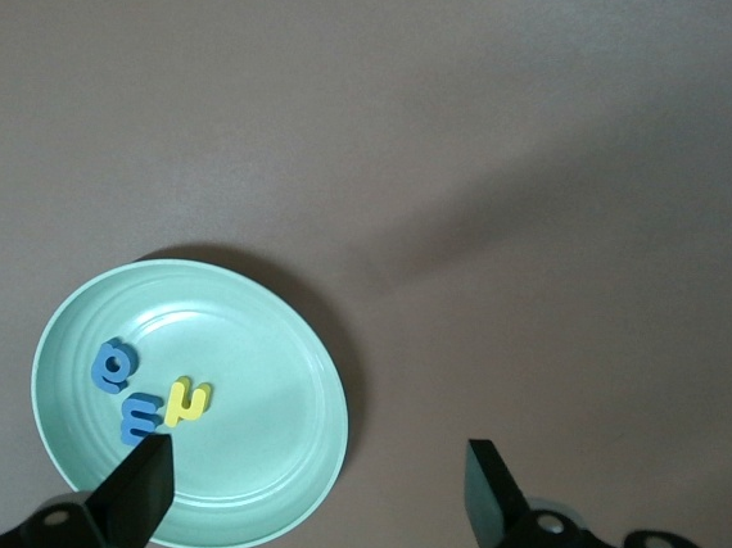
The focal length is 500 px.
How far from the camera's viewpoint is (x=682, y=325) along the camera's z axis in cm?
29.5

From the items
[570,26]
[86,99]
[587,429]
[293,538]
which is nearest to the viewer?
[570,26]

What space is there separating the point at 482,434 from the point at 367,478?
0.082 metres

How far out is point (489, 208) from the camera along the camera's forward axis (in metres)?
0.285

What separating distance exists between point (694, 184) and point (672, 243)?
3.4 cm

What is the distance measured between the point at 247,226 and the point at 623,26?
9.04 inches

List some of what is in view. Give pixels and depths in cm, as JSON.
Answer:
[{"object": "green plate", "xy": [296, 348], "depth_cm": 30.5}]

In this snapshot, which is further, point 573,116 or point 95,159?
point 95,159

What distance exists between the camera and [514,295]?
29.6cm

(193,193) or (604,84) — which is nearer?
(604,84)

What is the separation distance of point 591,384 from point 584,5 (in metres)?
0.213

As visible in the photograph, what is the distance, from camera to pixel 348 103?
0.275m

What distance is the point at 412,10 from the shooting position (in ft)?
0.860

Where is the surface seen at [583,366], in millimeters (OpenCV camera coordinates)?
(132, 56, 304)

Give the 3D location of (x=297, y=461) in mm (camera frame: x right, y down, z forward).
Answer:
(-45, 122, 321)

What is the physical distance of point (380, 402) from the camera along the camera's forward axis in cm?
31.8

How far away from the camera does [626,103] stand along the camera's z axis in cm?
26.7

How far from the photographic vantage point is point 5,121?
0.946ft
